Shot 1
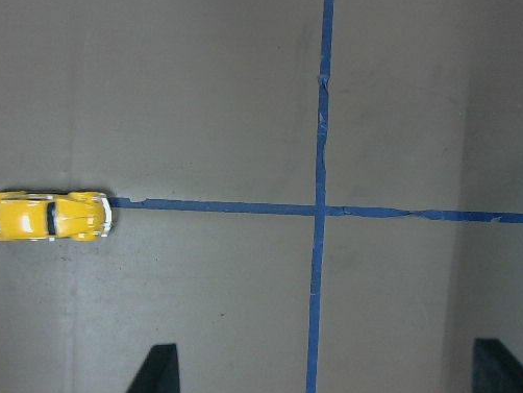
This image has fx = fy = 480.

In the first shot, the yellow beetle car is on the left.
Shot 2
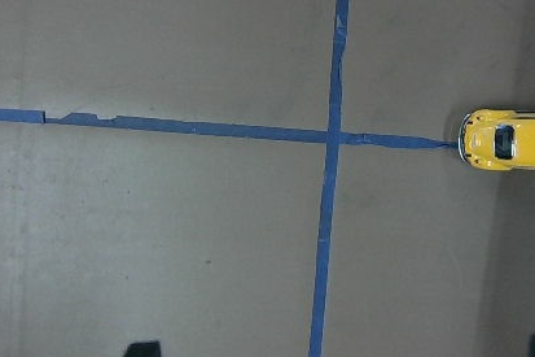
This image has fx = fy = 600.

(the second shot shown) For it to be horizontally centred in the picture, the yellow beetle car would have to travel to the left.
